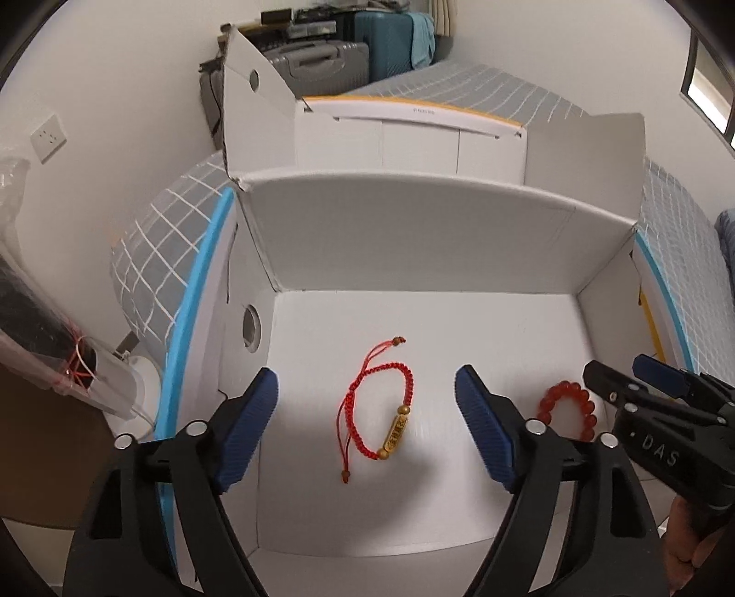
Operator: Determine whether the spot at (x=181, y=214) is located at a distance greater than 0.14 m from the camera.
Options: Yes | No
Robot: Yes
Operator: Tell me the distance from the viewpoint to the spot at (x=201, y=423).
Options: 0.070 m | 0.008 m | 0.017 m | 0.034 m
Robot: 0.070 m
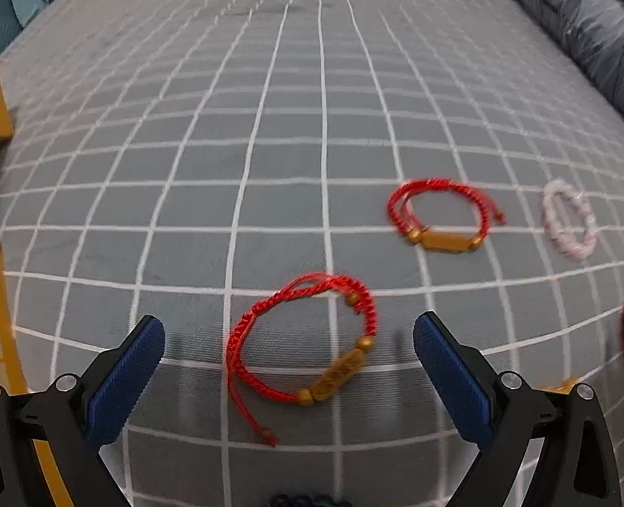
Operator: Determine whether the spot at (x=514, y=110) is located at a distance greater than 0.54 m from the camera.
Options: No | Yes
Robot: No
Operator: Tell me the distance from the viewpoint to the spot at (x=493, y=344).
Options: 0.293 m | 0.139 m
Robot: 0.139 m
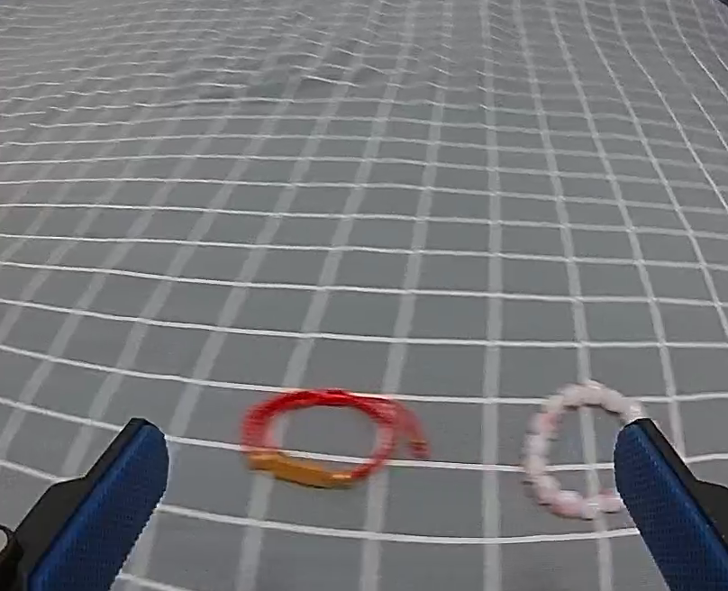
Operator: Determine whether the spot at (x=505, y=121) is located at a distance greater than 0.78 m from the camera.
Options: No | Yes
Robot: No
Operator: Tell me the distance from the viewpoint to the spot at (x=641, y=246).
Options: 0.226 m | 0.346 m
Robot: 0.346 m
